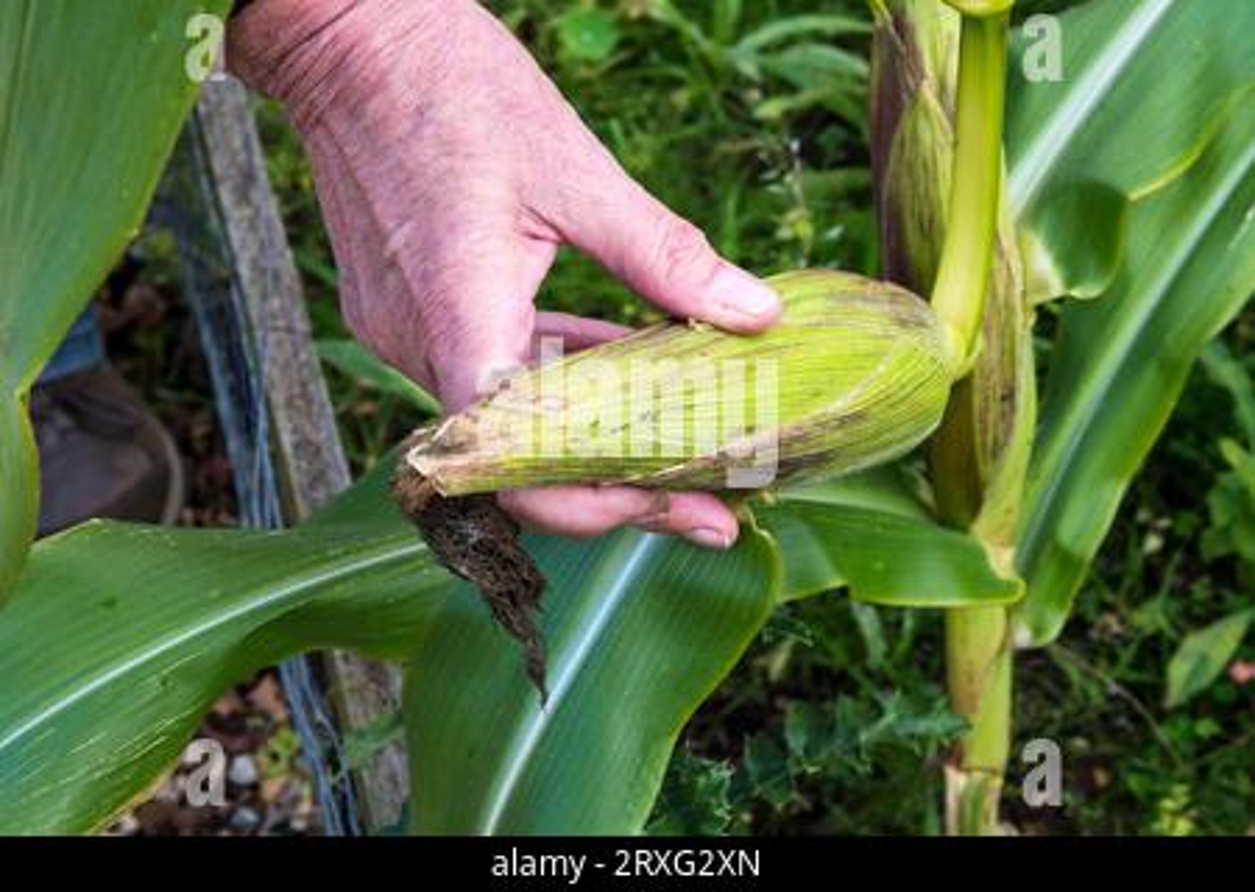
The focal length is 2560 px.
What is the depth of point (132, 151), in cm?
77.1
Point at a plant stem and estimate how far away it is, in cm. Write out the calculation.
Position in the image: (974, 185)
Edge pixels: (960, 363), (988, 18)
Apparent size = √((988 - 960)² + (363 - 18)²) = 346 px
True size ≈ 11.7 cm
Distance from the camera = focal length · true size / apparent size = 2560 · 11.7 / 346 = 86.6 cm
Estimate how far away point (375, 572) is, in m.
0.968
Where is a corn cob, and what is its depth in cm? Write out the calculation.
Position in the image: (681, 422)
Edge pixels: (408, 511), (944, 338)
Apparent size = √((944 - 408)² + (511 - 338)²) = 563 px
True size ≈ 17.8 cm
Distance from the camera = focal length · true size / apparent size = 2560 · 17.8 / 563 = 80.9 cm
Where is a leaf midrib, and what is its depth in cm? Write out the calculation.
Position in the image: (561, 684)
Edge pixels: (478, 832), (645, 536)
Apparent size = √((645 - 478)² + (832 - 536)²) = 340 px
True size ≈ 12.7 cm
Distance from the camera = focal length · true size / apparent size = 2560 · 12.7 / 340 = 95.6 cm
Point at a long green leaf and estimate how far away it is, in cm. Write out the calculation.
Position in the image: (598, 687)
Edge pixels: (414, 809), (768, 544)
Apparent size = √((768 - 414)² + (809 - 544)²) = 442 px
True size ≈ 16.5 cm
Distance from the camera = focal length · true size / apparent size = 2560 · 16.5 / 442 = 95.6 cm
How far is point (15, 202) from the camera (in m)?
0.773
